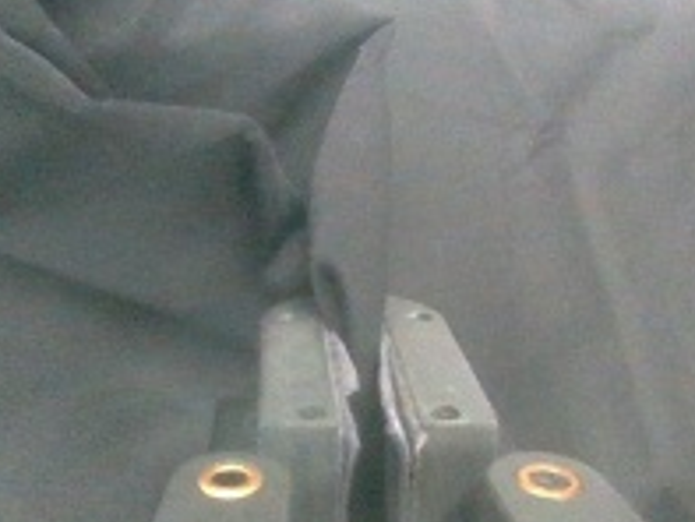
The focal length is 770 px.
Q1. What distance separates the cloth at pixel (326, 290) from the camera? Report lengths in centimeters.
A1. about 11.9 cm

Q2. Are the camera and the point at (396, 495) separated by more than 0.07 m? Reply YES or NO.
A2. YES

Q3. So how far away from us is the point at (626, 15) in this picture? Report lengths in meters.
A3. about 0.238 m

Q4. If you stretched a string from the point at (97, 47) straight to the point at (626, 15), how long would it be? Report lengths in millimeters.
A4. about 155 mm

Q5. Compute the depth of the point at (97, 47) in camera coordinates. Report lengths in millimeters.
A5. about 166 mm

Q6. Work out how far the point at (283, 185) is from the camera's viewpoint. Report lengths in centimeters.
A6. about 15.1 cm

